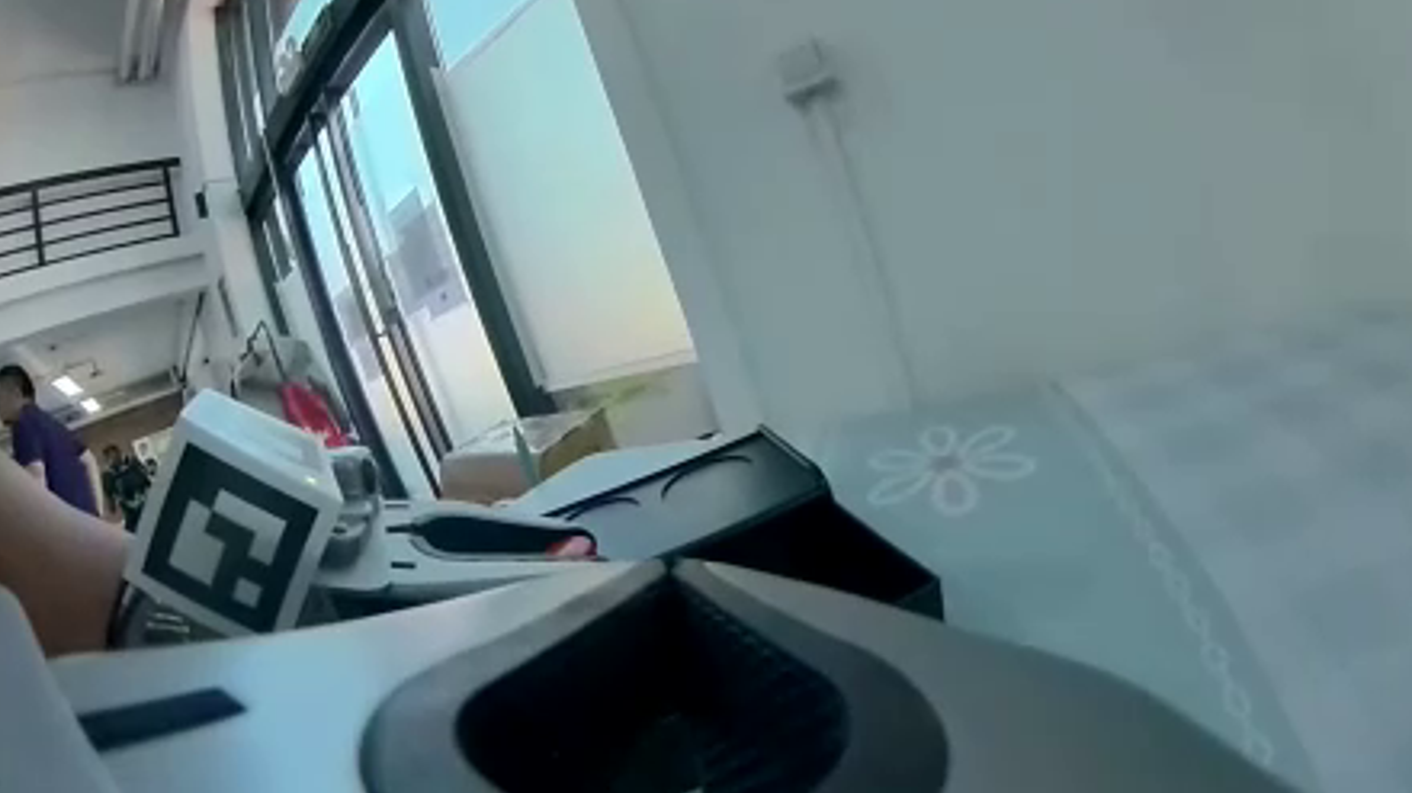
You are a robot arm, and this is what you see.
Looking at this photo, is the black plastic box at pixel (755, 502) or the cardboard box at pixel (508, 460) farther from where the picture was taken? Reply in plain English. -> The cardboard box is further away.
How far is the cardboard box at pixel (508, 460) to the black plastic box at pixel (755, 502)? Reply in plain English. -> That's roughly 98.3 cm.
